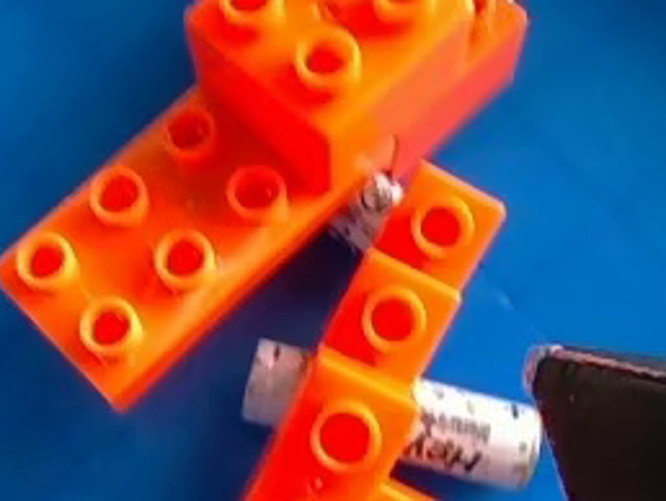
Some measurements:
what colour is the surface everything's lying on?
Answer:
blue
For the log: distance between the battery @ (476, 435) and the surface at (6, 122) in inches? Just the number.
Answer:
3.7
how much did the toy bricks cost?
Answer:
can't tell from the photo
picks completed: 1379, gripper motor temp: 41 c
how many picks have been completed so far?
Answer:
1379 picks have been completed.
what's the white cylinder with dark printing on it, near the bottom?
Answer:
looks like a battery
